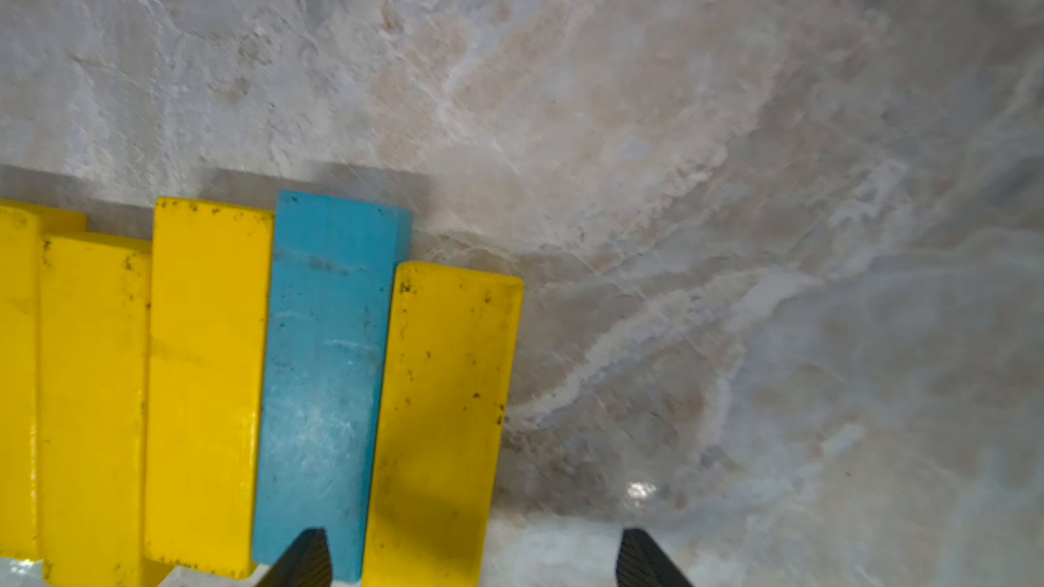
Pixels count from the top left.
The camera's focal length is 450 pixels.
For my lab report, what is the width of the yellow building block located at (210, 278) in centimeters?
Answer: Around 2.8 centimeters across.
how long is the thing, the yellow building block located at (210, 278)
Report lengths in centimeters.
Answer: About 8.8 centimeters, I think.
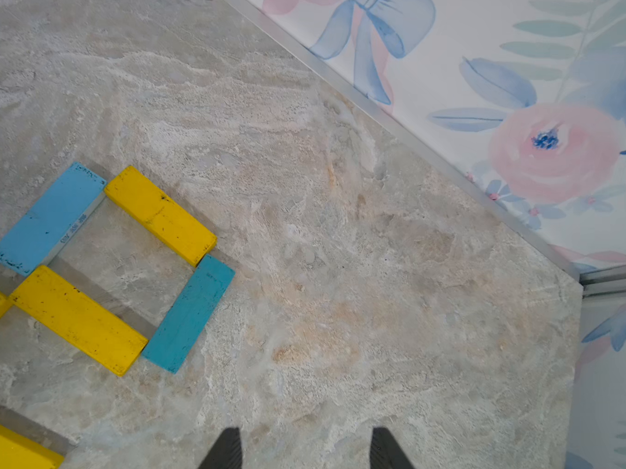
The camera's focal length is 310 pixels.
For my lab report, what is the width of the yellow block located at (136, 195) in centimeters?
Answer: Around 3.0 centimeters across.
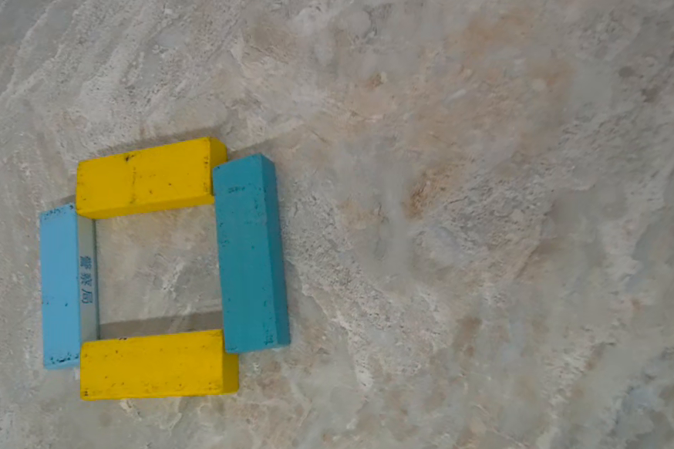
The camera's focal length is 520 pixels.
For my lab report, what is the width of the teal block located at (249, 227) in centimeters?
Answer: Around 3.2 centimeters across.
